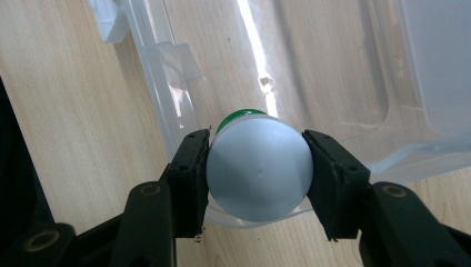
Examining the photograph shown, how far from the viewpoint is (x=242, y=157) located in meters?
0.087

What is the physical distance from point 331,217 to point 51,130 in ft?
0.784

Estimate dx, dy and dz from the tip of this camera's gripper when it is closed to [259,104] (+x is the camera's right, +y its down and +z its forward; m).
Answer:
(0.013, -0.033, 0.105)

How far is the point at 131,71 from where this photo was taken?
21.2cm

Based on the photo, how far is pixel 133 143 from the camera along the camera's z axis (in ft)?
0.710

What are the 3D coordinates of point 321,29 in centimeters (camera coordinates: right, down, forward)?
(7.8, -9.3, 21.5)

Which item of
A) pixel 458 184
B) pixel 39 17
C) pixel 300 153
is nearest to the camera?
pixel 300 153

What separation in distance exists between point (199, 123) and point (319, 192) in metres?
0.148

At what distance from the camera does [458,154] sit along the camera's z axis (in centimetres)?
22.9

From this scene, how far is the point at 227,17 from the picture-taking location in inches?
8.32

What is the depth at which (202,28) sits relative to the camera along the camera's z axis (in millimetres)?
211

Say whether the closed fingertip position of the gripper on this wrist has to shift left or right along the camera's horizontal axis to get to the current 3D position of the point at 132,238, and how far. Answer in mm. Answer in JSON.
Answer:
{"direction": "left", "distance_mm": 31}

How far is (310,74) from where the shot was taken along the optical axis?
218 mm

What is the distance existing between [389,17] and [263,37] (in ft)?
0.385

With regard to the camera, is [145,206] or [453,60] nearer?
[145,206]

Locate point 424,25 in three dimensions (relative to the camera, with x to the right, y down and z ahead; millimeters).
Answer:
(173, -99, 219)

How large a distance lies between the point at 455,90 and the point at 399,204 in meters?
0.237

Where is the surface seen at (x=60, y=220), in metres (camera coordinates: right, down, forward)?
(-0.160, 0.080, 0.219)

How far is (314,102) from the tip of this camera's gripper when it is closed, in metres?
0.129

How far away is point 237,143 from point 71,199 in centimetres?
20.7

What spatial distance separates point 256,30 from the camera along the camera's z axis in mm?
213

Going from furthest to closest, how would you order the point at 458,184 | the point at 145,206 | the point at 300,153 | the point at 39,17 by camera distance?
the point at 458,184, the point at 39,17, the point at 300,153, the point at 145,206

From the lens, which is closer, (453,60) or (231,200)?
(231,200)

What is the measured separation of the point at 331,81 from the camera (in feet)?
0.719

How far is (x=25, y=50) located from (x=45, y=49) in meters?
0.017

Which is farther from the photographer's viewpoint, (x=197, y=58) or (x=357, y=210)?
(x=197, y=58)

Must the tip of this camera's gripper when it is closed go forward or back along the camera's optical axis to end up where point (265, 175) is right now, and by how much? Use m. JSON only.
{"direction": "back", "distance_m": 0.025}
